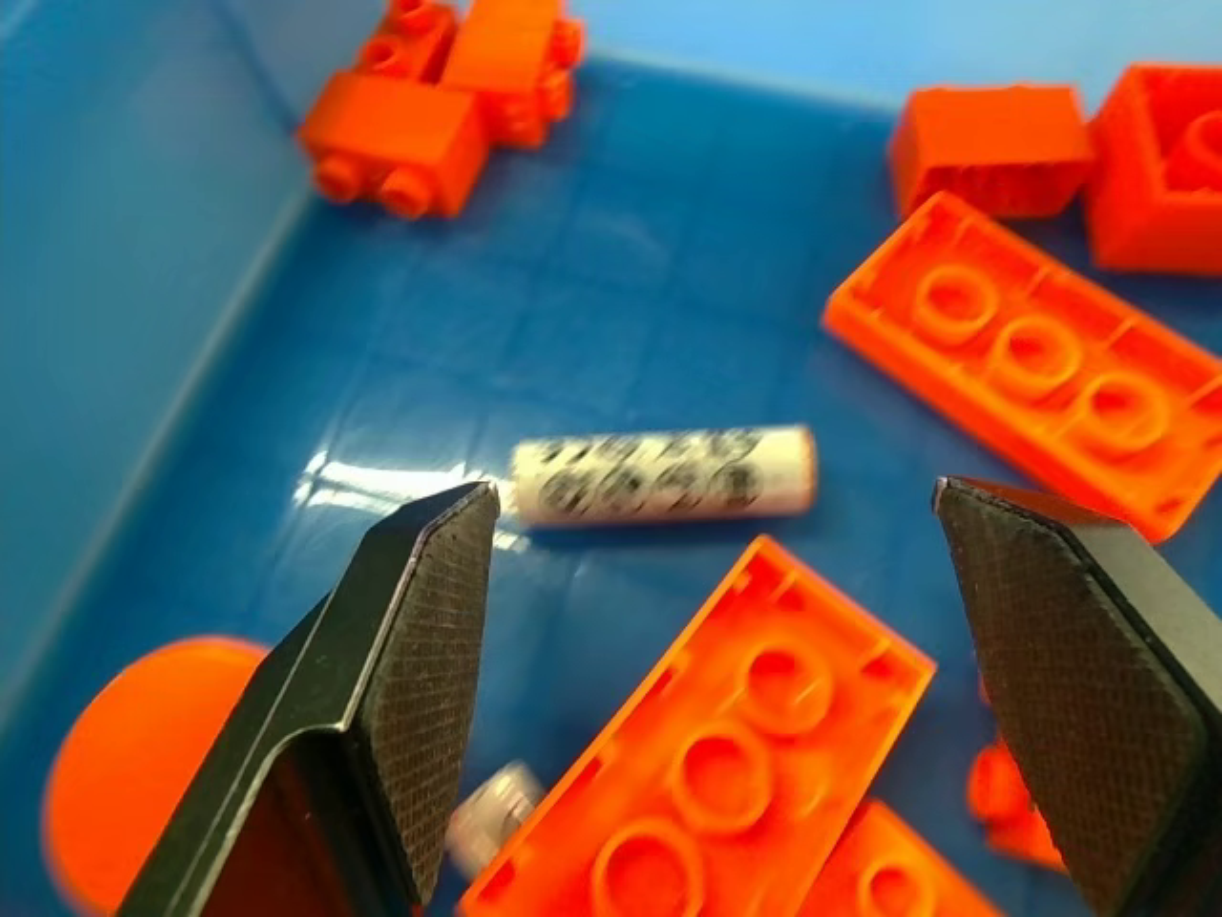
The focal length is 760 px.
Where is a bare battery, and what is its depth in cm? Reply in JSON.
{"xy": [663, 472], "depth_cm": 13.0}
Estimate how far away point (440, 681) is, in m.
0.075
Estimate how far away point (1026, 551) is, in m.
0.080
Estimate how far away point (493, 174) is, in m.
0.174
